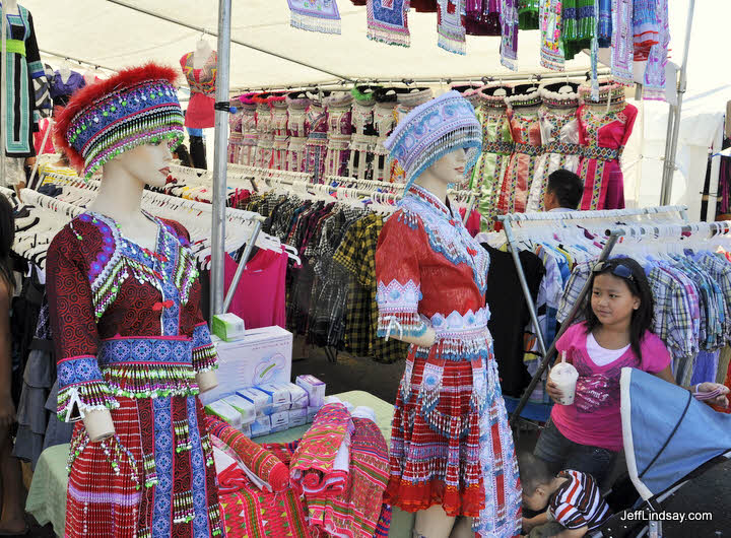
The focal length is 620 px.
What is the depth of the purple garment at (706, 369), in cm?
350.0
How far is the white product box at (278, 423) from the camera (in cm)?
266.6
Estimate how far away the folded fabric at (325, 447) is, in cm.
215.2
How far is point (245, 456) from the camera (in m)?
2.232
